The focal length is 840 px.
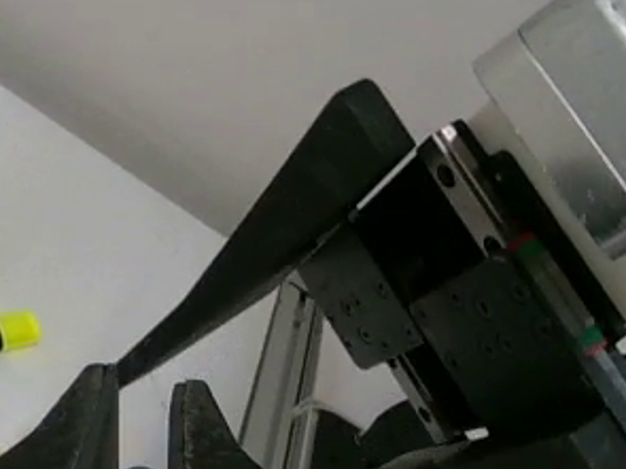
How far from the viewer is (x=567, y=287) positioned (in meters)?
0.193

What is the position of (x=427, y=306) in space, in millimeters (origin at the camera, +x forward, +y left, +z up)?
(213, -28, -18)

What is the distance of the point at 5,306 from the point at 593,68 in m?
0.511

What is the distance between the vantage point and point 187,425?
0.111 m

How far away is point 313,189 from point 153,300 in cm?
49.6

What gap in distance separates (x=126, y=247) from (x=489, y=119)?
1.785ft

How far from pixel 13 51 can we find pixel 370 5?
34.3 centimetres

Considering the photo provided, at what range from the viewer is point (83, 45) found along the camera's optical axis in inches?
30.71

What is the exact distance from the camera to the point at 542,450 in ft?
0.610

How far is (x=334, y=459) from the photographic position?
26.55 inches

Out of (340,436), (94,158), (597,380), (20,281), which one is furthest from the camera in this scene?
(94,158)

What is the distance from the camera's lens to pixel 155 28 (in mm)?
763

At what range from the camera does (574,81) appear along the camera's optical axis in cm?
14.3

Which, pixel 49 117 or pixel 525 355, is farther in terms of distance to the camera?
pixel 49 117

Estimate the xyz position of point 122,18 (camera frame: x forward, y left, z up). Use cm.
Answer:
(76.2, 17.6, 19.8)

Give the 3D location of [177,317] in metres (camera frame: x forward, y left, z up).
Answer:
(0.232, 0.038, -0.023)

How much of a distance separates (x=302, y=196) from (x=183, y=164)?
643 millimetres

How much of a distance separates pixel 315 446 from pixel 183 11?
396 millimetres

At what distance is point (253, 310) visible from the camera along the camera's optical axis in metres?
0.760

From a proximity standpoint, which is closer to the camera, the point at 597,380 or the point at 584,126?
the point at 584,126

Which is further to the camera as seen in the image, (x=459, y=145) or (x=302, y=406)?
(x=302, y=406)

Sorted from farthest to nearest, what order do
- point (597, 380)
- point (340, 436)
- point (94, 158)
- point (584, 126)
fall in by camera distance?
point (94, 158), point (340, 436), point (597, 380), point (584, 126)

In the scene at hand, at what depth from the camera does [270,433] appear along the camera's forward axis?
26.40 inches
